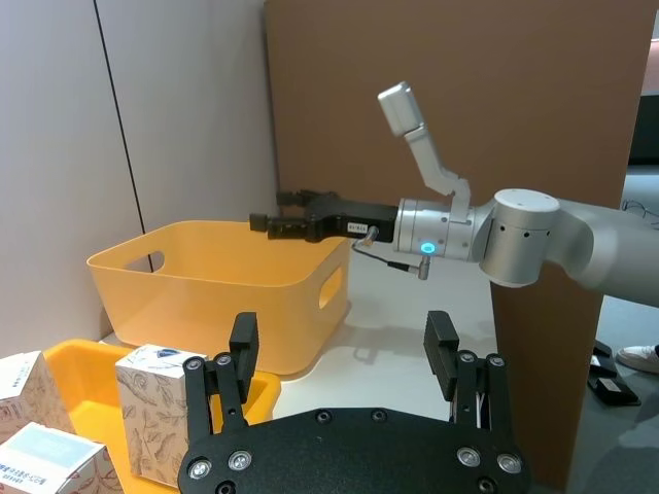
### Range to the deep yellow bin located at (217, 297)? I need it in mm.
424 mm

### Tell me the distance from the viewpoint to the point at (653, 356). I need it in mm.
1484 mm

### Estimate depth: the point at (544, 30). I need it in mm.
701 mm

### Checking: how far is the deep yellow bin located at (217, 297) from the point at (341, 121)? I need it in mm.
594 mm

